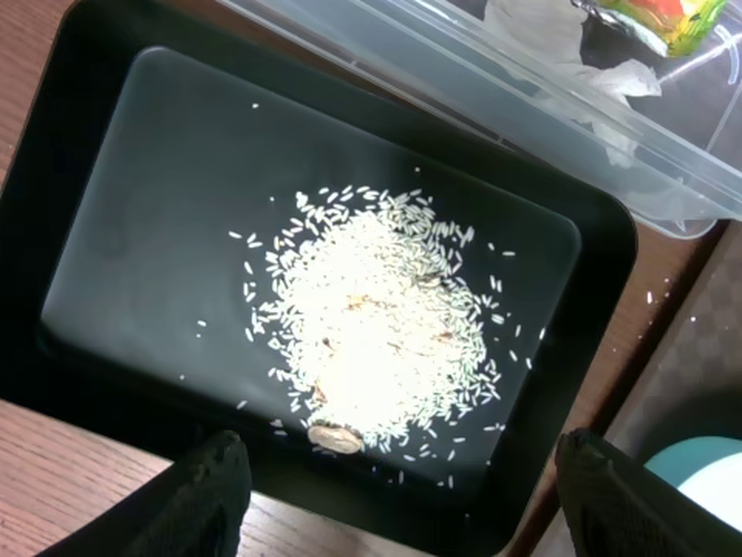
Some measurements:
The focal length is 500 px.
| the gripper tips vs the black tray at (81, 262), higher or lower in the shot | lower |
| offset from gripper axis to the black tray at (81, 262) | left 163 mm / down 32 mm |
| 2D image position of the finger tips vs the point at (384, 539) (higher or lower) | higher |
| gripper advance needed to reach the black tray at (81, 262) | 161 mm |
